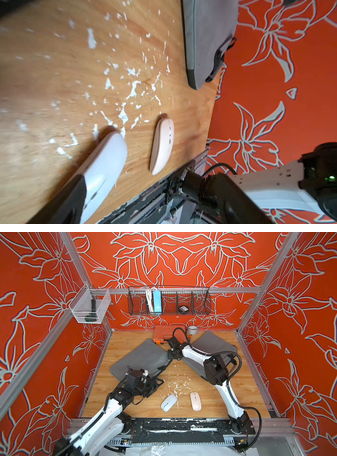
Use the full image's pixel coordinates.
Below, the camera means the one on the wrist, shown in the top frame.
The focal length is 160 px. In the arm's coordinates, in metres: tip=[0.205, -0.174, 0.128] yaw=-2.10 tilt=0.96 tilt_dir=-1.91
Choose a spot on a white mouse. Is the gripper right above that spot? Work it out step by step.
White mouse: pixel (105, 165)
Going straight down, the gripper lands at: (54, 126)
Offset right in the picture ≈ 0.038 m
Offset up in the picture ≈ -0.061 m
Picture right, in the arm's axes = (cos(yaw), sin(yaw)) = (cos(-2.10), sin(-2.10)) = (-0.505, -0.863)
Picture up, in the arm's axes = (-sin(yaw), cos(yaw)) = (0.863, -0.505)
Move = offset right · picture right + offset up · picture up = 0.038 · (-0.505, -0.863) + (-0.061) · (0.863, -0.505) = (-0.072, -0.002) m
Target = tip + move = (0.205, -0.174) + (-0.072, -0.002) = (0.133, -0.176) m
Distance to move = √((-0.072)² + (-0.002)²) = 0.072 m
Lined up (within 0.02 m)? 0.072 ≥ 0.02, so no
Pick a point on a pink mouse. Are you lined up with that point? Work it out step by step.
Pink mouse: pixel (162, 146)
Going straight down, the gripper lands at: (54, 126)
Offset right in the picture ≈ 0.170 m
Offset up in the picture ≈ -0.111 m
Picture right, in the arm's axes = (cos(yaw), sin(yaw)) = (cos(-2.10), sin(-2.10)) = (-0.505, -0.863)
Picture up, in the arm's axes = (-sin(yaw), cos(yaw)) = (0.863, -0.505)
Move = offset right · picture right + offset up · picture up = 0.170 · (-0.505, -0.863) + (-0.111) · (0.863, -0.505) = (-0.182, -0.091) m
Target = tip + move = (0.205, -0.174) + (-0.182, -0.091) = (0.023, -0.265) m
Distance to move = √((-0.182)² + (-0.091)²) = 0.203 m
Lined up (within 0.02 m)? 0.203 ≥ 0.02, so no
